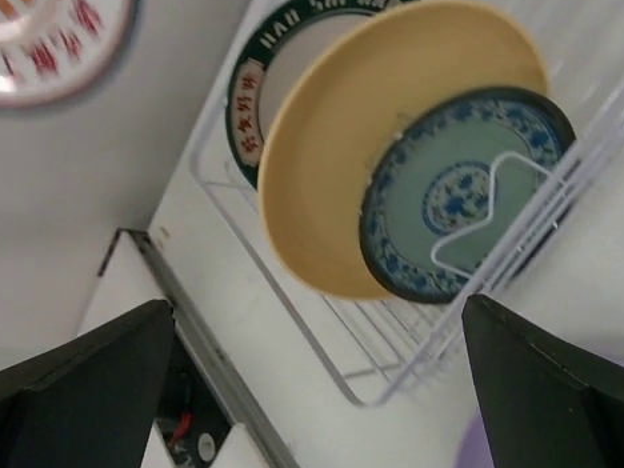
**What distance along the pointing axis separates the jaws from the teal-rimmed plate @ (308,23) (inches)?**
9.7 in

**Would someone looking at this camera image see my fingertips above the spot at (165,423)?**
yes

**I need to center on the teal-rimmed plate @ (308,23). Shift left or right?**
left

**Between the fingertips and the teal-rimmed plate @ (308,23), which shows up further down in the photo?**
the fingertips

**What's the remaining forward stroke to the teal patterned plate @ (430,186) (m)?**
0.144 m

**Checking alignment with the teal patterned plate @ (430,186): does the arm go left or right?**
right

